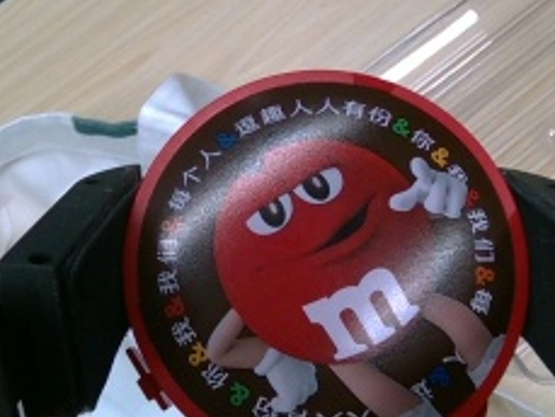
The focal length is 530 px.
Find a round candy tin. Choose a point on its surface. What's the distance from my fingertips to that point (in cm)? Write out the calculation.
Where the fingertips would meet: at (330, 213), depth ≈ 11.2 cm
Round candy tin: at (328, 243), depth ≈ 8.0 cm
Forward = object depth - fingertip depth = 8.0 - 11.2 = -3.2 cm
Right of the fingertips ≈ -0.3 cm
Down from the fingertips ≈ 0.4 cm
Total distance = √(forward² + right² + down²) = √((-3.2)² + (-0.3)² + 0.4²) = 3.2 cm
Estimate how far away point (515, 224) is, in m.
0.08
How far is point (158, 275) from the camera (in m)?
0.08
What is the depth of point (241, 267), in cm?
8.0
